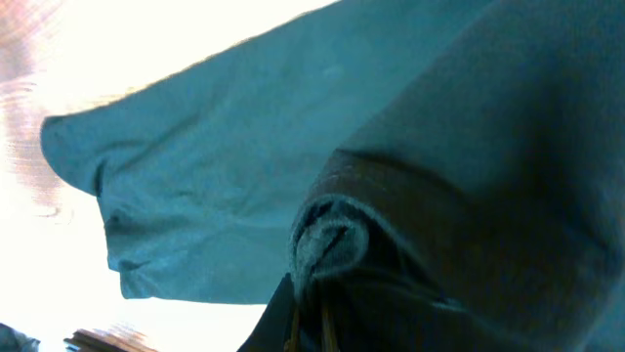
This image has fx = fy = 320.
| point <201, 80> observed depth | 24.8 cm |
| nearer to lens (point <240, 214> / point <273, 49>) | point <273, 49> |
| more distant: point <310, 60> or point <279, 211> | point <279, 211> |
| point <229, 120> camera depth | 23.7 cm |
